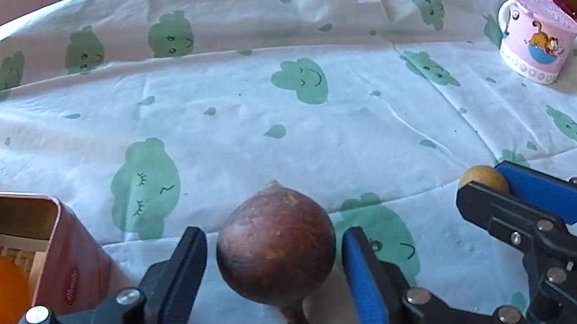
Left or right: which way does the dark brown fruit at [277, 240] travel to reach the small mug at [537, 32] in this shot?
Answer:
right
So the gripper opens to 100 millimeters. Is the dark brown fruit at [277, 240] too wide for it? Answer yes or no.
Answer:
no
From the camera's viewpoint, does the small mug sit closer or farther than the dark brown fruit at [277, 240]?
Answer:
farther
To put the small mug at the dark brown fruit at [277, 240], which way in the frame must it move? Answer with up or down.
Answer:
down
